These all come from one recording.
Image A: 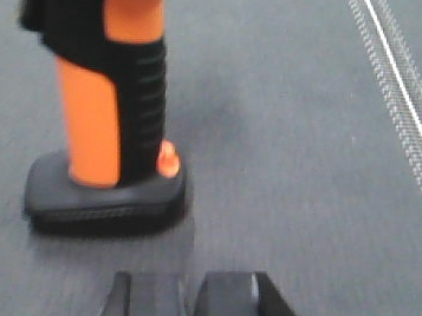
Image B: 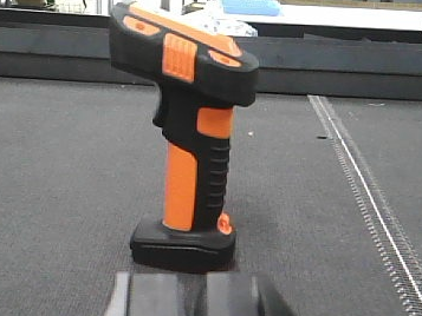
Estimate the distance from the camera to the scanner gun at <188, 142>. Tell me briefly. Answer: Estimated at 16.0 inches.
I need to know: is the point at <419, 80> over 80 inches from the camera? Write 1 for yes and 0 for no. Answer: 0
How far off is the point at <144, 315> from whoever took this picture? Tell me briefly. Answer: Close to 3.9 inches.
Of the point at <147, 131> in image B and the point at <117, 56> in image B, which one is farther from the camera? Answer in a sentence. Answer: The point at <147, 131> in image B is farther.
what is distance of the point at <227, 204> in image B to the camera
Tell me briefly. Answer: 21.2 inches from the camera.
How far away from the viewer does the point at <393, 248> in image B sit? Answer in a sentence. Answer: The point at <393, 248> in image B sits about 18.9 inches away.
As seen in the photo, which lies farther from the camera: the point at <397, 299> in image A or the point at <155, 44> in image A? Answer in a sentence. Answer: That's the point at <397, 299> in image A.
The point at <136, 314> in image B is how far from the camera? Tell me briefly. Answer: 3.9 inches, roughly.
